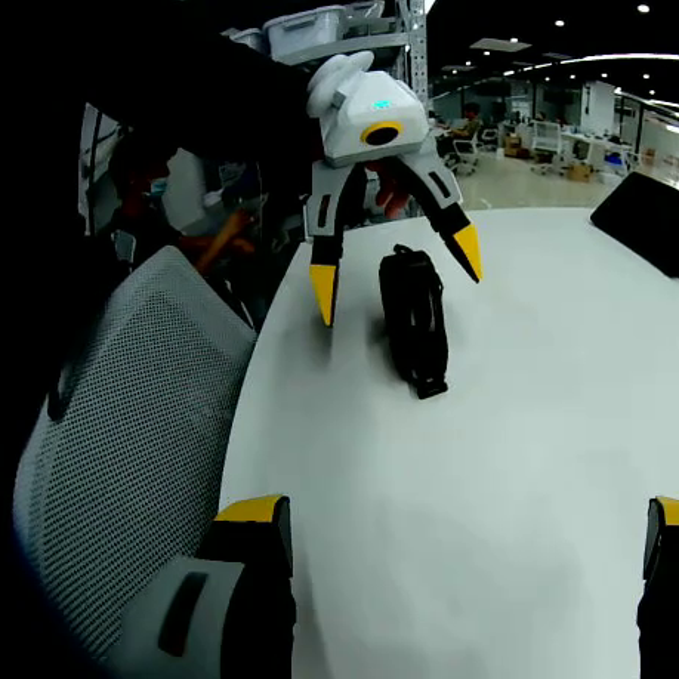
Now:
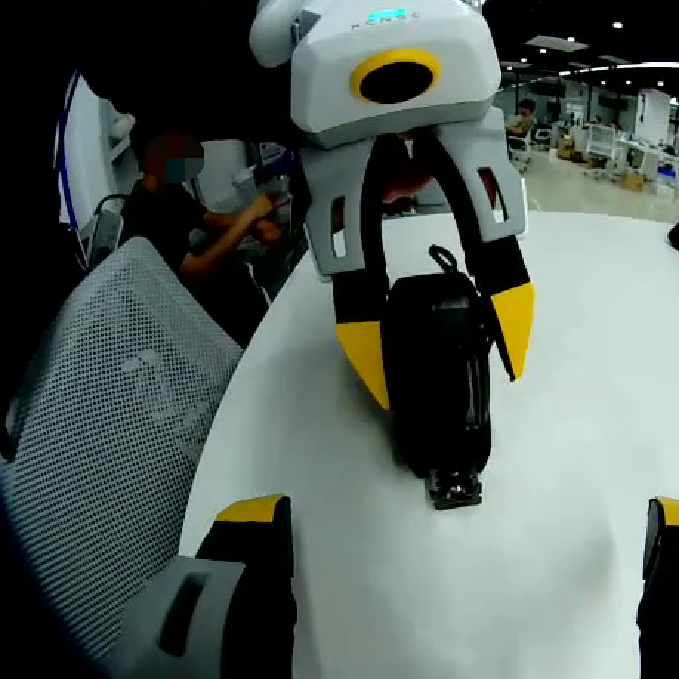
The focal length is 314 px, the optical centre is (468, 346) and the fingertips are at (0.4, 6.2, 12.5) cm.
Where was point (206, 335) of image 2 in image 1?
[228, 329]
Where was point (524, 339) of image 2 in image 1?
[475, 265]
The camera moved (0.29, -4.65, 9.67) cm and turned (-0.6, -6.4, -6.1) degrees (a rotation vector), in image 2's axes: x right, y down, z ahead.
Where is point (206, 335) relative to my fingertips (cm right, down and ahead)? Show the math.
Match in image 1: (228, 329)
Lens distortion: too large to triangulate
Depth by eye ≈ 20.9 cm
Right of the camera ≈ -23.6 cm
Down from the camera ≈ -1.0 cm
From the fingertips = (right, down, depth) − fingertips = (-23.6, -1.0, 20.9) − (0.4, 6.2, 12.5) = (-24.0, -7.2, 8.4) cm
Between the fingers? no
